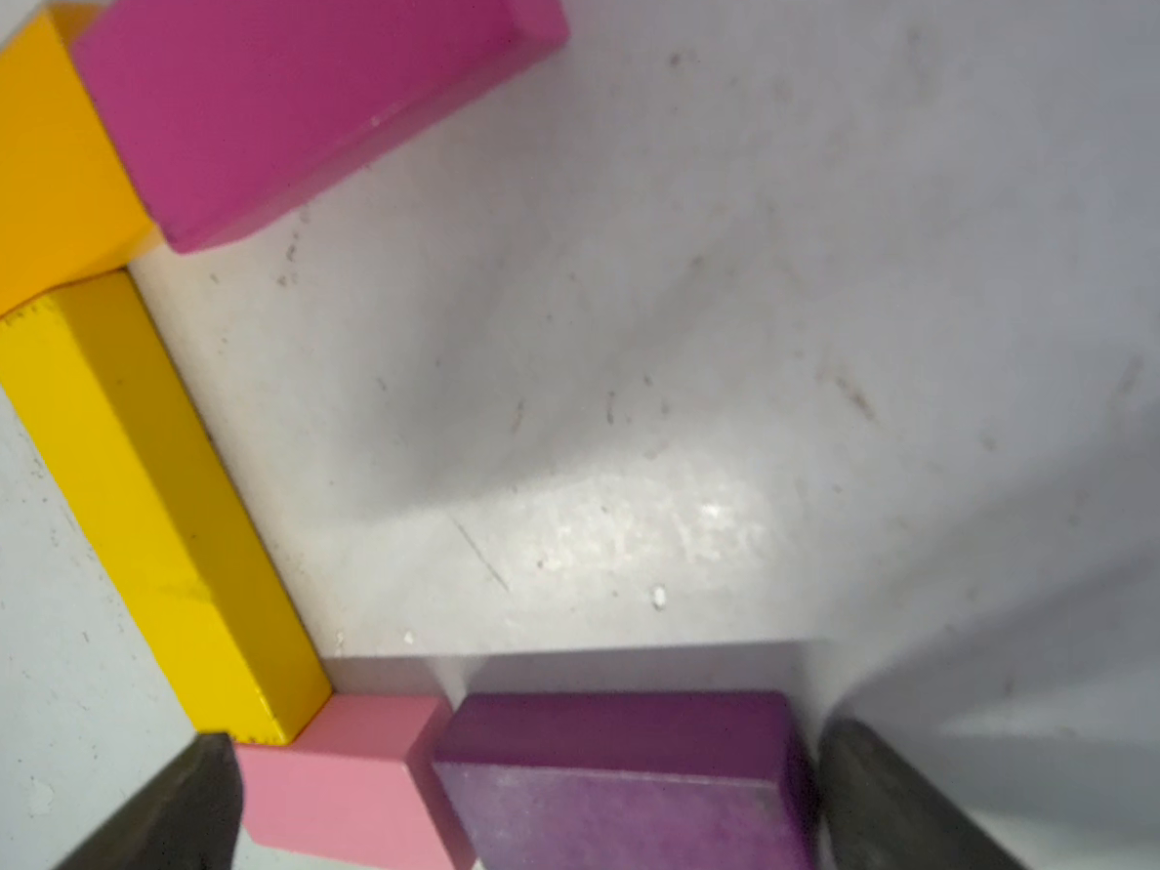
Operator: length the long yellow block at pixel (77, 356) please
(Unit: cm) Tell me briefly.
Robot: Maybe 8.9 cm.
